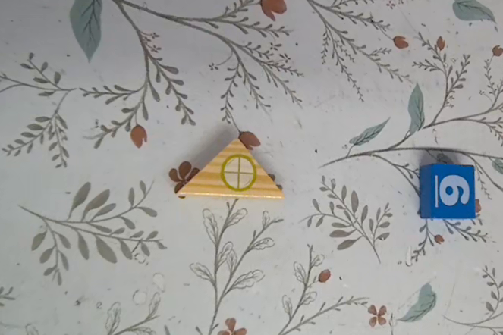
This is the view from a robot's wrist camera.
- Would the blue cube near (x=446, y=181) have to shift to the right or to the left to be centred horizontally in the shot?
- Left.
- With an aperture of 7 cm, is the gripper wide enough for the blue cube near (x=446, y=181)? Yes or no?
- Yes.
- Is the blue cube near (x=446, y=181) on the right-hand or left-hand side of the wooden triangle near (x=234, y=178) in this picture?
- Right.
